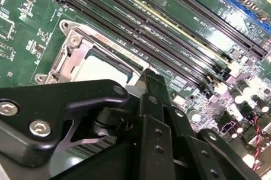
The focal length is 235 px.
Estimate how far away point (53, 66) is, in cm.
20.2
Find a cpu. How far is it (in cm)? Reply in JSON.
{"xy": [102, 68], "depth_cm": 19.6}
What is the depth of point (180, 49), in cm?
19.2
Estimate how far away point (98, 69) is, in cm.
19.7
